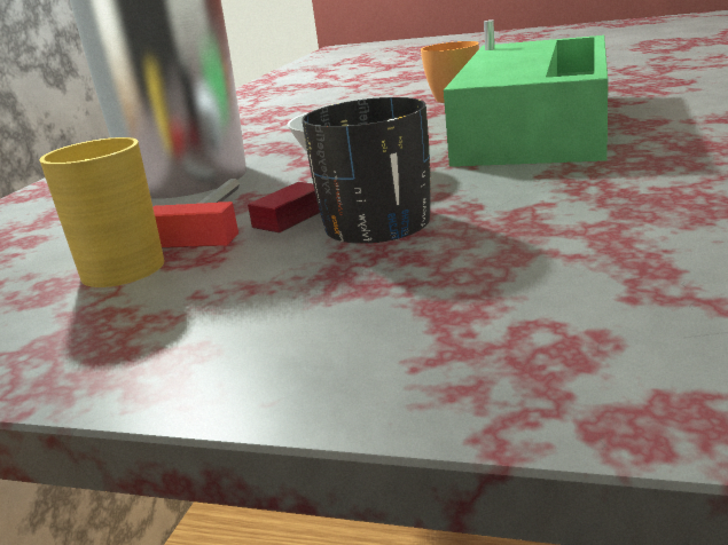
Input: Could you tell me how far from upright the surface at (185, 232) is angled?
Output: 0 deg
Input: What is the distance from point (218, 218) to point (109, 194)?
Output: 69 mm
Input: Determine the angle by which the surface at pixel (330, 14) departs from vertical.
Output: 0 deg
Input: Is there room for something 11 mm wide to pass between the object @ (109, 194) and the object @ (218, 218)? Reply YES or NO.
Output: NO
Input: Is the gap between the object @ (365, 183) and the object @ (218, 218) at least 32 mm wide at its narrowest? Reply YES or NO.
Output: YES
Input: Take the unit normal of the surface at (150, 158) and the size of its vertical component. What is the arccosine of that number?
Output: 87 deg
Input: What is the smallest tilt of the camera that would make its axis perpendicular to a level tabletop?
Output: 66 deg
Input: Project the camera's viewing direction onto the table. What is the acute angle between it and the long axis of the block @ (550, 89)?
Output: 19 deg
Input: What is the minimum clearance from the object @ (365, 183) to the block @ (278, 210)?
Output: 14 mm
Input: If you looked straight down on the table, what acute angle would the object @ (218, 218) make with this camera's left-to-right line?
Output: 11 deg
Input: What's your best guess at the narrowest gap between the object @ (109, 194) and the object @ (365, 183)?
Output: 90 mm
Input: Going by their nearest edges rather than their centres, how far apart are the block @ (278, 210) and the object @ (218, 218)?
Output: 11 mm
